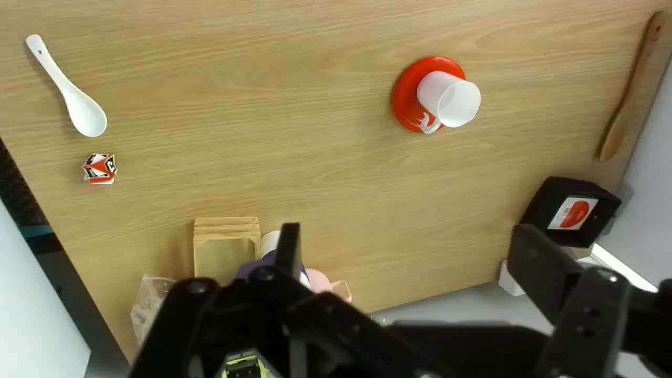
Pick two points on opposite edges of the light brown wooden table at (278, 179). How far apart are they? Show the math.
True size ~ 120.1 cm
Edge pixels: (25, 179), (620, 179)
Size in the image = 620 - 25 = 595 px
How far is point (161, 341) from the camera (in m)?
0.087
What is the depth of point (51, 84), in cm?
52.9
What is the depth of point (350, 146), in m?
0.696
